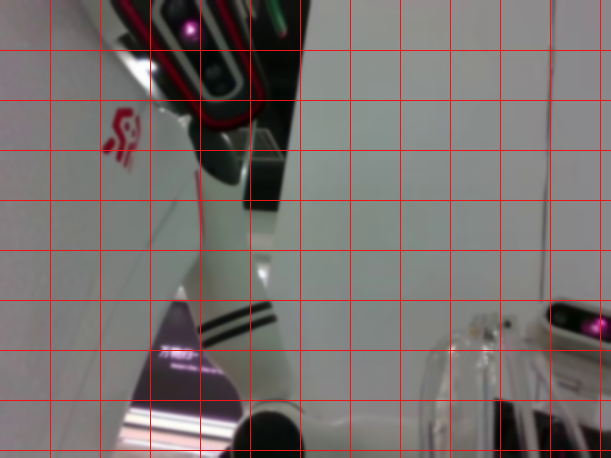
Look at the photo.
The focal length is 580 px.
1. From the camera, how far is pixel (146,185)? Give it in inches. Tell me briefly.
12.3 in.
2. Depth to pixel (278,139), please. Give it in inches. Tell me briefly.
134.1 in or so.
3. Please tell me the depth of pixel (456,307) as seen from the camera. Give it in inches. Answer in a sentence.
The depth is 30.7 in.
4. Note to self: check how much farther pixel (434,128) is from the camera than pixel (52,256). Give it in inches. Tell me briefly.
About 24.7 in.
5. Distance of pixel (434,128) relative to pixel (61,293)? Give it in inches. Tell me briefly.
Somewhere around 27.7 in.
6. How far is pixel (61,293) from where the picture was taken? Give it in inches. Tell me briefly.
Depth: 9.7 in.
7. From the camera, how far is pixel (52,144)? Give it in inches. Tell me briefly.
Roughly 9.0 in.
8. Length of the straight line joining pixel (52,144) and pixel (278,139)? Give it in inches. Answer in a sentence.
They're about 126.7 in apart.
